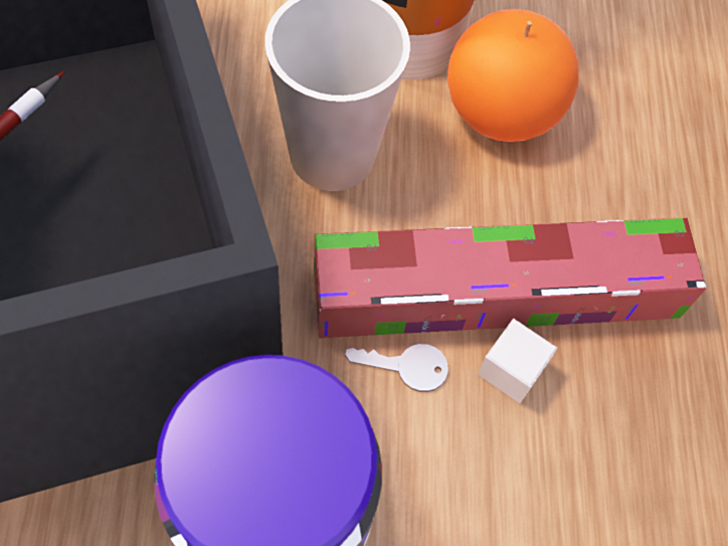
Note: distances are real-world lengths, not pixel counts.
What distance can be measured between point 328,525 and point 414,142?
295 millimetres

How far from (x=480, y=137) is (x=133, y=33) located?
211 millimetres

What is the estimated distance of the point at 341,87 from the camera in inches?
20.53

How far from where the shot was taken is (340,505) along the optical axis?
0.300 metres

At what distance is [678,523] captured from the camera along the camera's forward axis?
45.4cm

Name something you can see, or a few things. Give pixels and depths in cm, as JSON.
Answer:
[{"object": "cube", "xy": [516, 360], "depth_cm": 46.0}, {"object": "cup", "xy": [335, 62], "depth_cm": 50.6}, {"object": "key", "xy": [408, 365], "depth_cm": 48.0}, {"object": "jar", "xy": [268, 474], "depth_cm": 30.3}]

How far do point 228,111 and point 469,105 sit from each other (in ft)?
0.669

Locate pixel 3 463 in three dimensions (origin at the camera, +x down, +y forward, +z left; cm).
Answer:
(8.0, 39.7, 15.1)

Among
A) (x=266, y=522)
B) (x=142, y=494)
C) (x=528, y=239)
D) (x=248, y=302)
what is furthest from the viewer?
(x=528, y=239)

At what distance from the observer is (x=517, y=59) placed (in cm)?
49.4

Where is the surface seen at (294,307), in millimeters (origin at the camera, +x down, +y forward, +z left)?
(18, 494, 37)

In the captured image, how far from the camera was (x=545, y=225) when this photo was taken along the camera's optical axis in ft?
1.578

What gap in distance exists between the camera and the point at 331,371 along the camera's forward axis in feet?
1.572

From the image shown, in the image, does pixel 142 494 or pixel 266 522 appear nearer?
pixel 266 522

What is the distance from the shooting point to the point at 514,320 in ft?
1.540

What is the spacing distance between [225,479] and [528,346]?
20.7cm

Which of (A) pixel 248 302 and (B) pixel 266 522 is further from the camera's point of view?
(A) pixel 248 302

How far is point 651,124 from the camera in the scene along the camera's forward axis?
561mm
